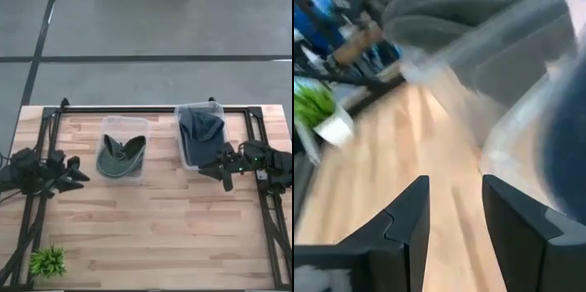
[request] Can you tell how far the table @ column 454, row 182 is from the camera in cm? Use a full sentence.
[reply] Measured from the camera, the table @ column 454, row 182 is 34.9 cm away.
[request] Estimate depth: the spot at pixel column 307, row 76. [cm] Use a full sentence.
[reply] The depth of the spot at pixel column 307, row 76 is 62.5 cm.
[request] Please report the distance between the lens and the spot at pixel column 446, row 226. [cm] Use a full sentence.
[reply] The distance between the camera and the spot at pixel column 446, row 226 comes out to 30.7 cm.
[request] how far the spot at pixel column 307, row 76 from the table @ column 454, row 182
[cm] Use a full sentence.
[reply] A straight line from the spot at pixel column 307, row 76 to the table @ column 454, row 182 would be 48.7 cm long.
